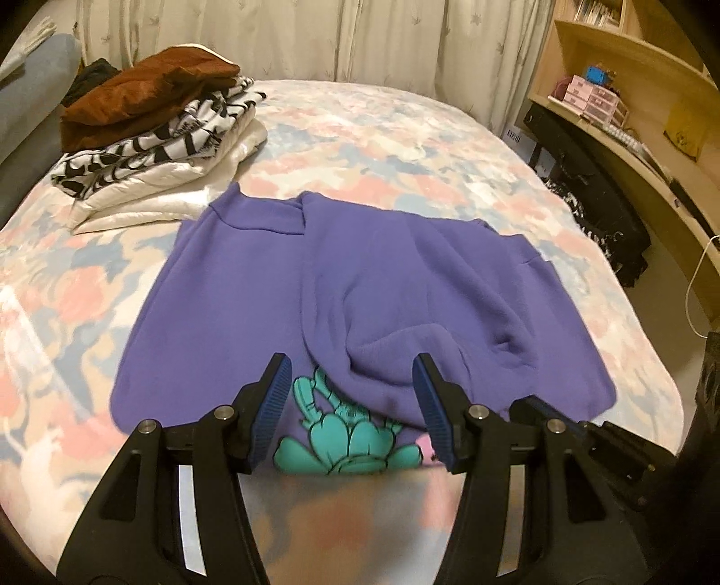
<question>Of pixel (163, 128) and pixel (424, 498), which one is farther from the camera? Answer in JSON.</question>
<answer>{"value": "pixel (163, 128)"}</answer>
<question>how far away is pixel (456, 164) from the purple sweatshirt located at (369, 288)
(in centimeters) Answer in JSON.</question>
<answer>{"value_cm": 51}</answer>
